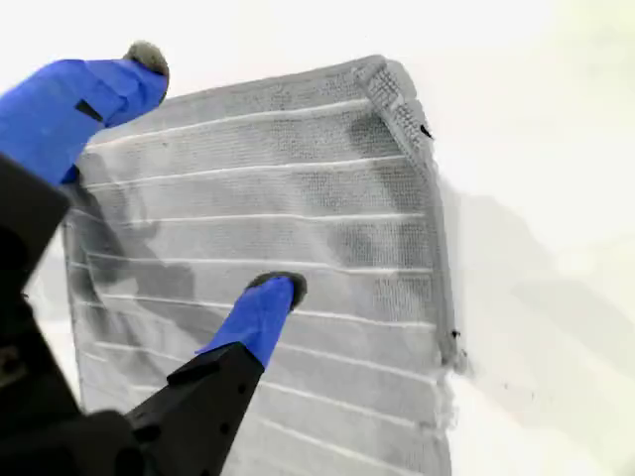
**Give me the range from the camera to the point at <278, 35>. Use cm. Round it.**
23 cm.

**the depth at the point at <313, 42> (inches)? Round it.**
8 in.

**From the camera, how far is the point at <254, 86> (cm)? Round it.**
About 22 cm.

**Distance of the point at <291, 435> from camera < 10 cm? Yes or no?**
No

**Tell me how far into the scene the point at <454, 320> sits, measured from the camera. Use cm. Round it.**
Roughly 20 cm.

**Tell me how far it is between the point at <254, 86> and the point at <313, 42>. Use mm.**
I'd say 35 mm.

